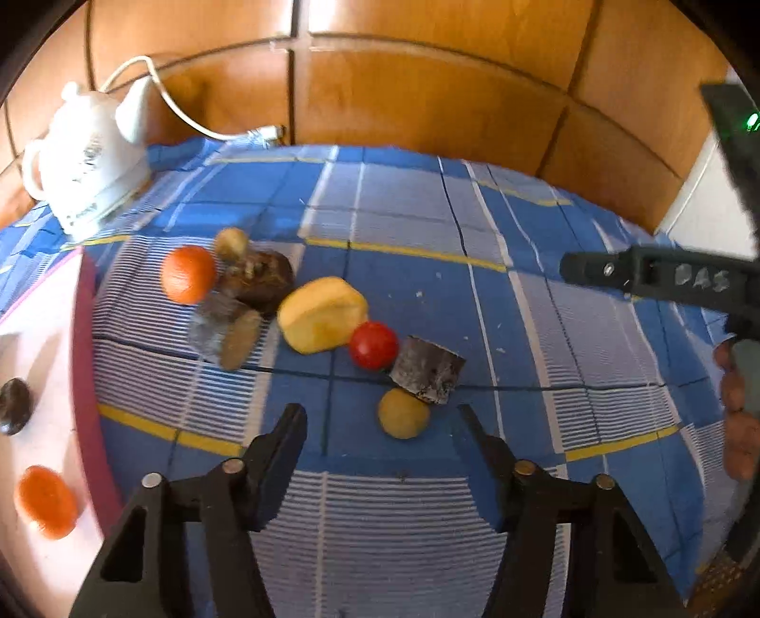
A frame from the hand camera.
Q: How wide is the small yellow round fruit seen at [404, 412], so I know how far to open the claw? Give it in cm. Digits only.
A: 2.5
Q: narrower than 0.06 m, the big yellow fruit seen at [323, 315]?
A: Yes
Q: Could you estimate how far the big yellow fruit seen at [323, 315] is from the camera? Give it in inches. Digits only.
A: 5.9
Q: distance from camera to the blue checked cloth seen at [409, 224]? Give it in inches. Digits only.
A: 9.4
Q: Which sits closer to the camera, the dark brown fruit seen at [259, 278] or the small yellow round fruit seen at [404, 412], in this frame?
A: small yellow round fruit
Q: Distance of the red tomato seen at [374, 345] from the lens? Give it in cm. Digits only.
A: 14.7
